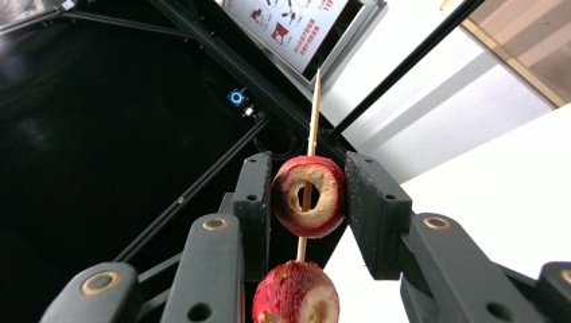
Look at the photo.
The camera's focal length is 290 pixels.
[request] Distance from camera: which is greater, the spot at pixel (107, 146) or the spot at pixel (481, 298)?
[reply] the spot at pixel (107, 146)
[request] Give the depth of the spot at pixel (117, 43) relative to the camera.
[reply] 1312mm
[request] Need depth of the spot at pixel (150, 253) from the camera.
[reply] 1105mm
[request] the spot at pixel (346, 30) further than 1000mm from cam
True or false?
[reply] true
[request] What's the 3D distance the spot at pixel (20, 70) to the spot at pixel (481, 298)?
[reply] 1527mm
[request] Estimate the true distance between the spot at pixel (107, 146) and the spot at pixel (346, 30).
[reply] 1218mm
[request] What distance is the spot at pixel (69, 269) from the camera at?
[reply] 1015mm
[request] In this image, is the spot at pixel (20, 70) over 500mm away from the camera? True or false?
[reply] true
